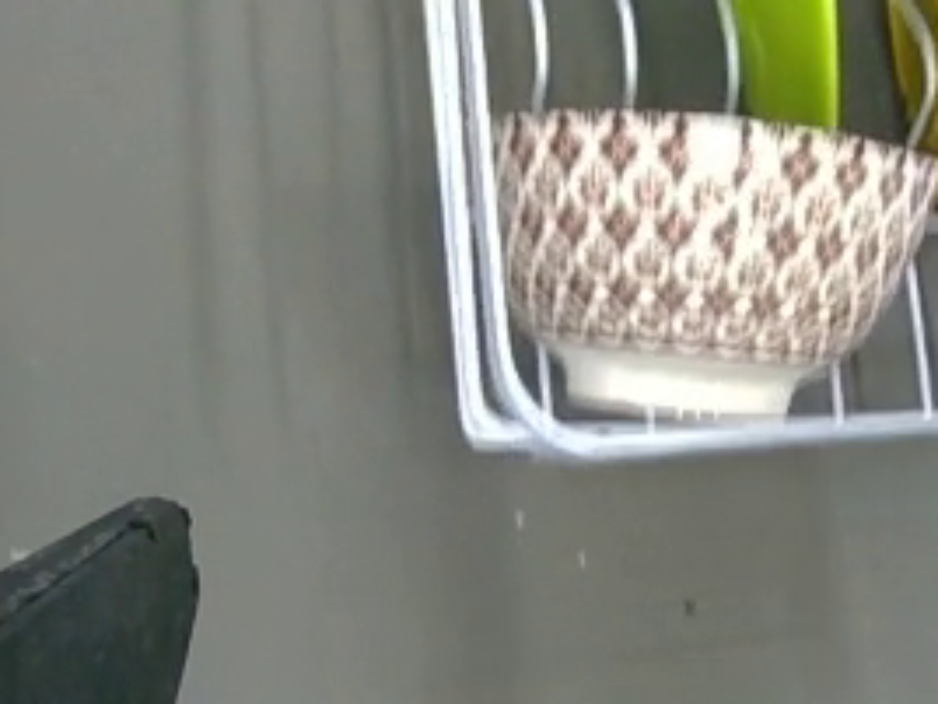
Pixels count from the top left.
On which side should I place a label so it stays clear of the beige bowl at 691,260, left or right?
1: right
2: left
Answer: 2: left
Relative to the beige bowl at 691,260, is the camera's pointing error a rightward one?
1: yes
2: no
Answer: 2: no
